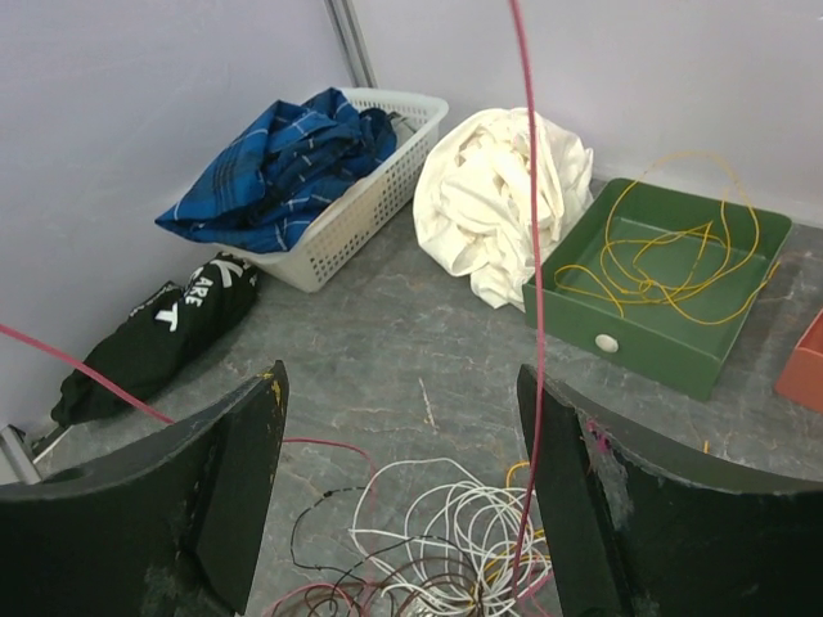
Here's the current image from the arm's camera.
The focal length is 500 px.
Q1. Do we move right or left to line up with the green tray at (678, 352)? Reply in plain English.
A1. I'd say right.

